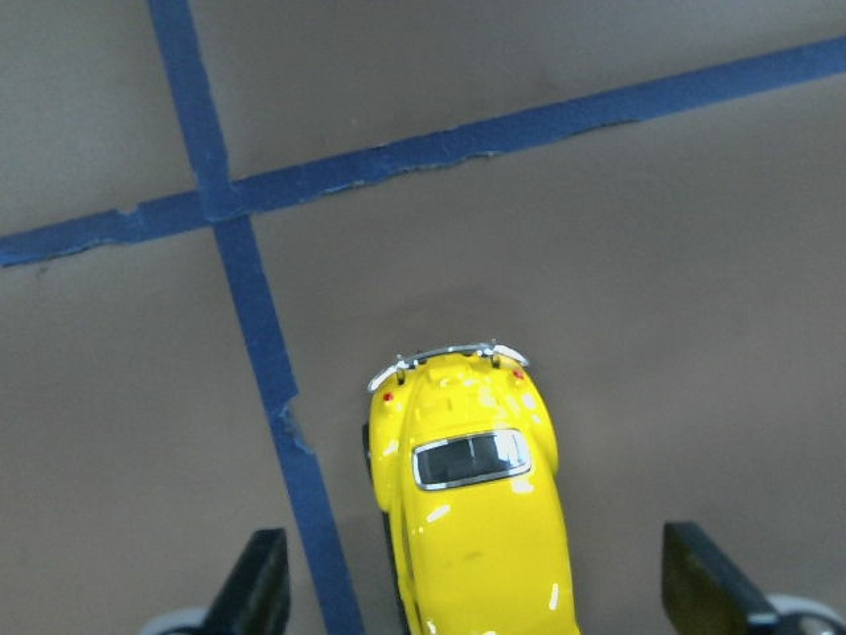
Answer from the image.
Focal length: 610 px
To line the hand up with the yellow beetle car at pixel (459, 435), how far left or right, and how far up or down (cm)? left by 0.4 / up by 3.2
